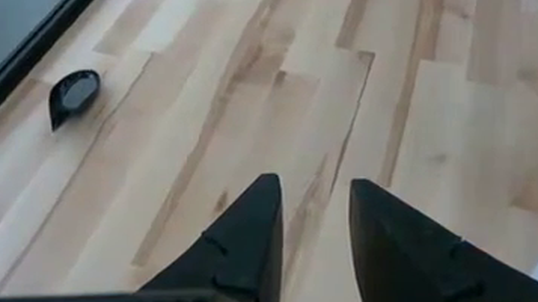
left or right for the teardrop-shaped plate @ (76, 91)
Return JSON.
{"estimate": "left"}

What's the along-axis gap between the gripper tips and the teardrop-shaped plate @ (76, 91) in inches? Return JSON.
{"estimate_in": 15}

